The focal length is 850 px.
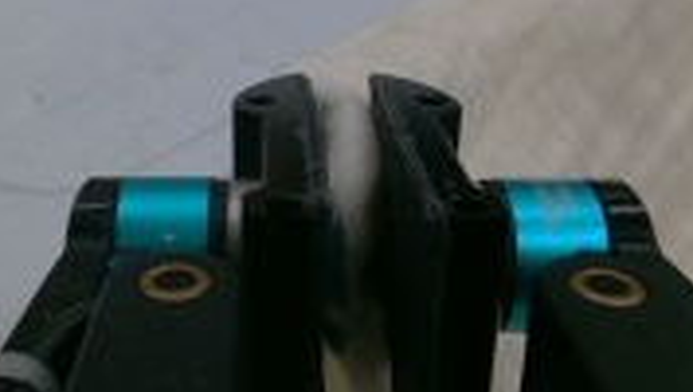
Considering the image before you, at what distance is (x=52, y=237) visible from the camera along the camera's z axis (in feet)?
0.521

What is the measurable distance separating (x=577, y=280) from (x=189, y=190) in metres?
0.038

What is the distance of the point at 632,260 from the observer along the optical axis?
0.257 ft

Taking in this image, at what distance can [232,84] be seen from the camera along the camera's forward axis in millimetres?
191

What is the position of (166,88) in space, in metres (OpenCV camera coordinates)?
(-0.041, -0.024, 0.187)

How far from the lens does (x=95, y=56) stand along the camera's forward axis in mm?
188

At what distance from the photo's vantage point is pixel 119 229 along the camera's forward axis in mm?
83

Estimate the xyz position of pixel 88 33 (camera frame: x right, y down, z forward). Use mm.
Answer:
(-61, -38, 192)

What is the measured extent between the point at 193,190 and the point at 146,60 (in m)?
0.113

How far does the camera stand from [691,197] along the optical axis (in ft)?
0.626

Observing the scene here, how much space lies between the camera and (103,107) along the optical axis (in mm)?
180

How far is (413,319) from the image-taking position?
0.087 meters

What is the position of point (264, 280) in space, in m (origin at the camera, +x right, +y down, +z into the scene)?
(-0.008, 0.008, 0.080)

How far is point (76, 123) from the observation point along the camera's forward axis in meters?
0.176

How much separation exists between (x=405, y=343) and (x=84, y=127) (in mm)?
111
